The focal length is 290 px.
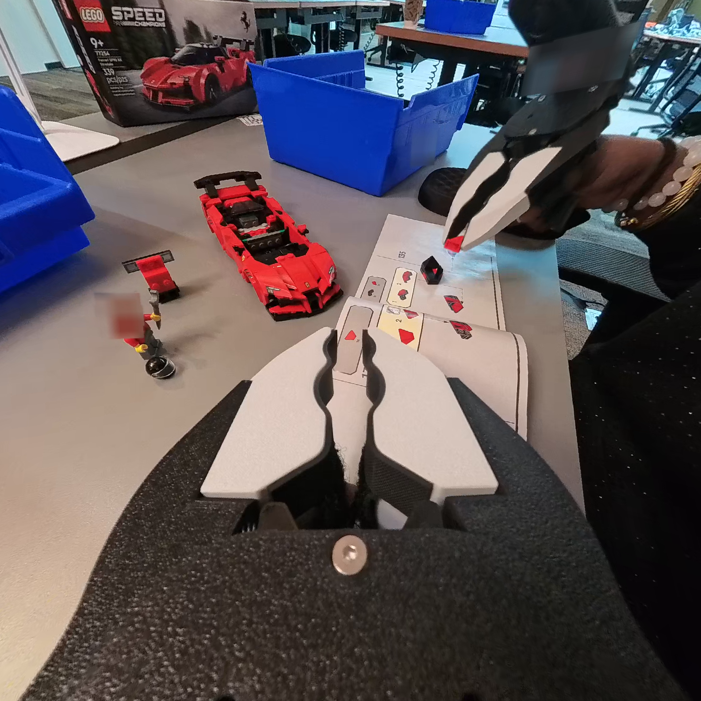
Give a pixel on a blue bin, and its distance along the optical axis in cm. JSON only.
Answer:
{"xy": [360, 121], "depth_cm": 32.6}

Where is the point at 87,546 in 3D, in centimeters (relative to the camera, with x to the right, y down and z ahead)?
(-11.8, 8.8, 13.2)

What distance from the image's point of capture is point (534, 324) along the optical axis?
0.816ft

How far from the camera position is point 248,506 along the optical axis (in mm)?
62

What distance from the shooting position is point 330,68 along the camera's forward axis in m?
0.46

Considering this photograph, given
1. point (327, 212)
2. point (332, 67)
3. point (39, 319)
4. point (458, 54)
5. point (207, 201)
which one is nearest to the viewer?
point (39, 319)

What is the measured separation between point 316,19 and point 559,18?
3.81 metres

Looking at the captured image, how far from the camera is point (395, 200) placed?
381 mm

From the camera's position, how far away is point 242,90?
0.54 m

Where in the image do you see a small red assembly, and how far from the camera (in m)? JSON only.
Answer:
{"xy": [153, 275], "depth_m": 0.213}

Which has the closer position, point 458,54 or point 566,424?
point 566,424

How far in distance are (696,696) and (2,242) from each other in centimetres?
42.1

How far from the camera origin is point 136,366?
0.634 feet

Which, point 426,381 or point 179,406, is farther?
point 179,406

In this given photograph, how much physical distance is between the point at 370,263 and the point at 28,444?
26.7cm

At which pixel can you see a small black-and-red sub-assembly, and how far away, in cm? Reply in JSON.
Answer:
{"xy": [432, 270], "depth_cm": 27.7}

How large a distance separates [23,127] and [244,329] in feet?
0.63

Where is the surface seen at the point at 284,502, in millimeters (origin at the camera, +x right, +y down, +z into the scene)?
(-15, 35, 67)

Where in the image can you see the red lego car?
(265, 250)

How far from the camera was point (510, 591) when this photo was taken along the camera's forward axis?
0.04 metres

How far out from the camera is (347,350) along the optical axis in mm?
193

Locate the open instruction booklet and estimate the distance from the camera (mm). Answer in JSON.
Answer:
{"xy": [474, 341], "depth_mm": 196}

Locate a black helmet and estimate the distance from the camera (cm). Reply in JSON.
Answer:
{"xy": [160, 368], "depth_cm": 18.6}
